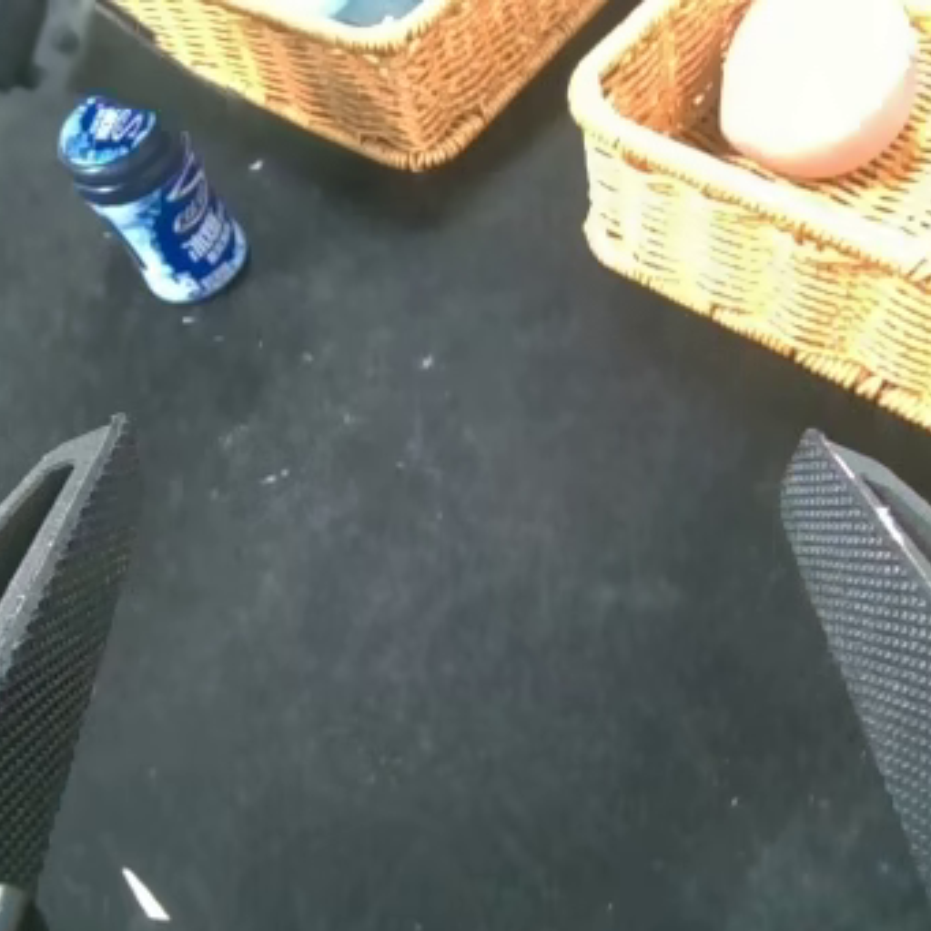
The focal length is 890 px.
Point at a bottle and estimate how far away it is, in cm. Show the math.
Position in the image: (132, 162)
Edges: (111, 226), (199, 161)
Size in pixels = √((199 - 111)² + (226 - 161)²) = 109 px
Actual size ≈ 4.4 cm
Depth = focal length × actual size / size in pixels = 890 × 4.4 / 109 = 35.9 cm
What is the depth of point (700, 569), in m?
0.279
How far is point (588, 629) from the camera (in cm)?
28.0
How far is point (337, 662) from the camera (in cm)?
29.8
